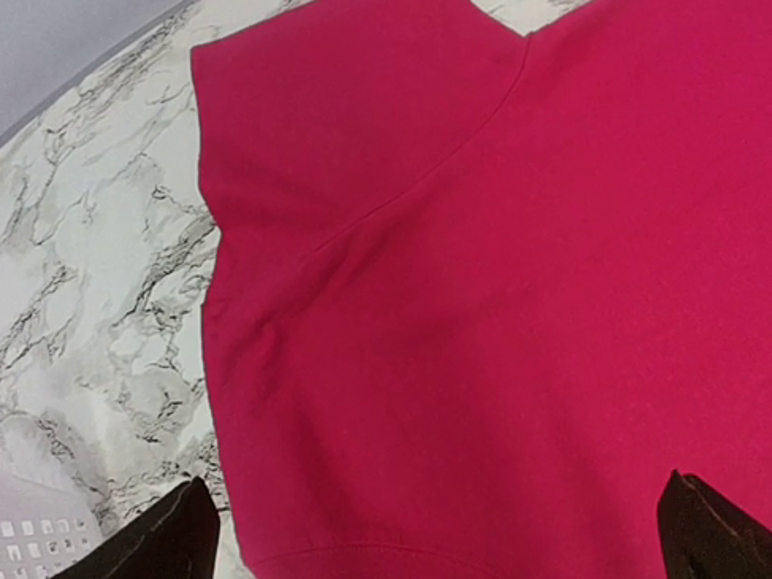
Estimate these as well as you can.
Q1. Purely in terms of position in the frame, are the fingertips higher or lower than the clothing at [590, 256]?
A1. Lower

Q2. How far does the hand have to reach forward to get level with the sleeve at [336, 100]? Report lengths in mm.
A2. Approx. 215 mm

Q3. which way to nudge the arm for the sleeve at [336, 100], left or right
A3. Left

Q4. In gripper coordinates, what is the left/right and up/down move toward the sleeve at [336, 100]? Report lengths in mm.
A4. Left: 52 mm; up: 40 mm

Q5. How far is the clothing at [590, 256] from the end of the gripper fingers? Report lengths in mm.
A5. Approx. 148 mm

